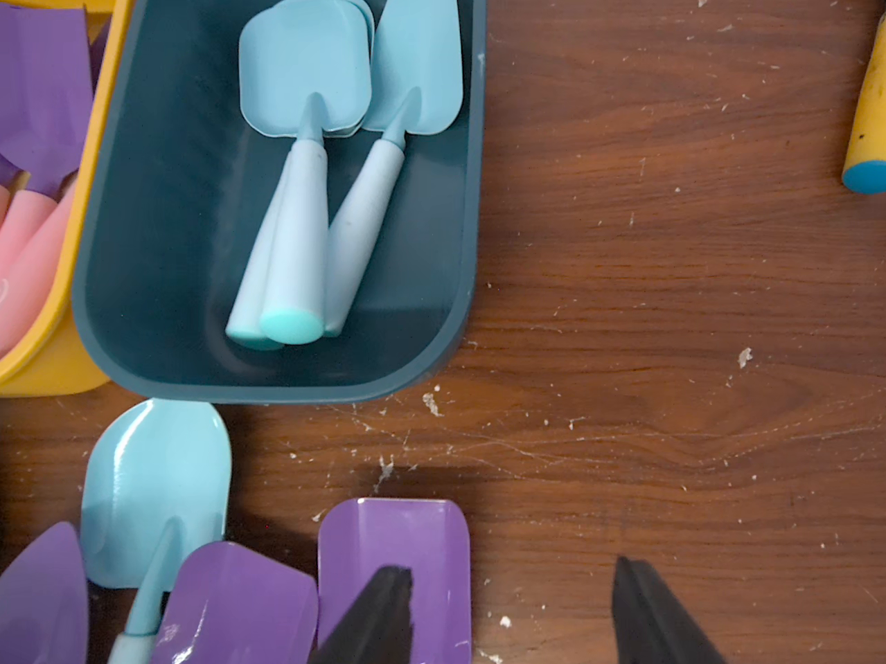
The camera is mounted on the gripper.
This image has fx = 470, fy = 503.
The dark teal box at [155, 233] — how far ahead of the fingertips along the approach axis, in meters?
approx. 0.156 m
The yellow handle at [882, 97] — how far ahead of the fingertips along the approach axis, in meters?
approx. 0.215 m
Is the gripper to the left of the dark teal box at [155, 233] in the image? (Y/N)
N
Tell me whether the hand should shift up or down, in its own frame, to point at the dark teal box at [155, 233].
up
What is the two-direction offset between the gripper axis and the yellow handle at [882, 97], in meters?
0.203 m to the right / 0.079 m up
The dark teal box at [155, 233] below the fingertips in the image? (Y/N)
N
